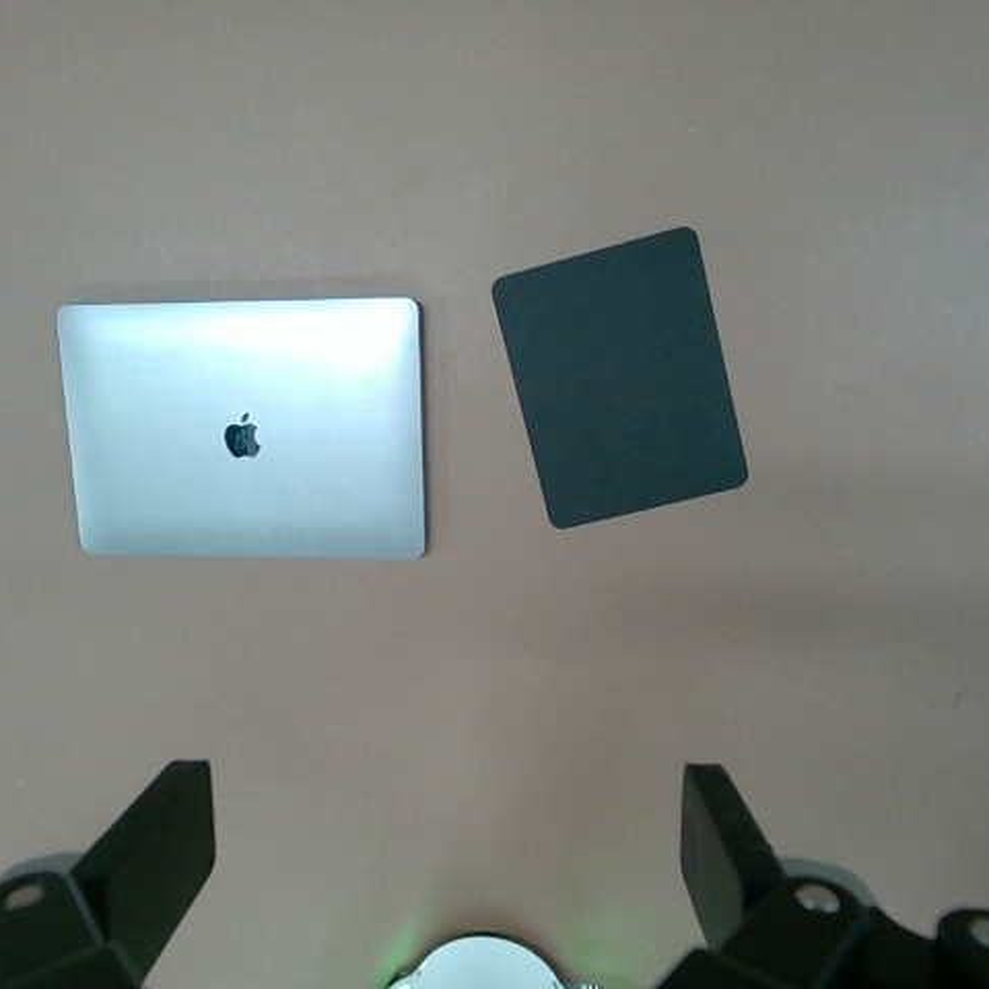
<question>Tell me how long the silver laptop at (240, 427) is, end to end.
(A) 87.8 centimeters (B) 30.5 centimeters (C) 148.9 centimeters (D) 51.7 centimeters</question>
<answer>(B)</answer>
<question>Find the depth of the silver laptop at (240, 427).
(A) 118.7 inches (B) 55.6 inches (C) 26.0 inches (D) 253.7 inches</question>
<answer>(C)</answer>
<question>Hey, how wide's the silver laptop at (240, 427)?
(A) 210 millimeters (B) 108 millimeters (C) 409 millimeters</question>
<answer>(A)</answer>
